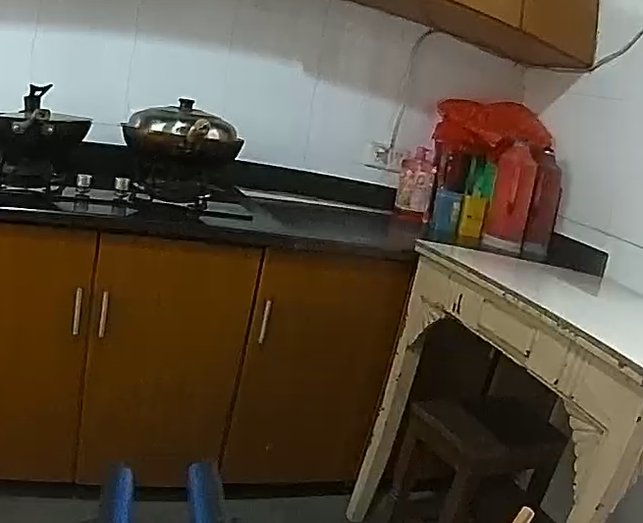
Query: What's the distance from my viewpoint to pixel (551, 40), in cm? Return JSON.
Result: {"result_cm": 182.3}
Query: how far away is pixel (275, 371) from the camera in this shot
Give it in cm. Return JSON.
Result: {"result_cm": 149.1}
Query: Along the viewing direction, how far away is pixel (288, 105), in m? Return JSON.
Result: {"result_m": 1.908}
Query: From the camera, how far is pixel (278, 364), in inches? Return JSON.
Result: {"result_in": 58.5}
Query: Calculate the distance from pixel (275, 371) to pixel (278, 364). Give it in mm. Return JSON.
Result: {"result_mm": 20}
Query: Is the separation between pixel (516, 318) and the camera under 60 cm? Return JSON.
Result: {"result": false}
